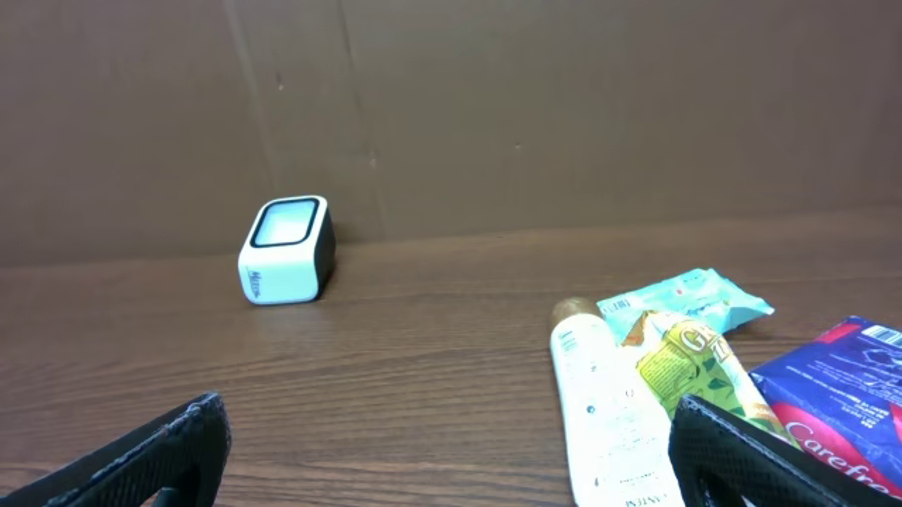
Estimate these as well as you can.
Q: Which way should I jog the tool to line it up with the pale green packet seen at (696,295), left or right?
A: right
Q: how far forward along the approach axis is the pale green packet seen at (696,295) relative to the finger tips
(in cm)
A: 27.4
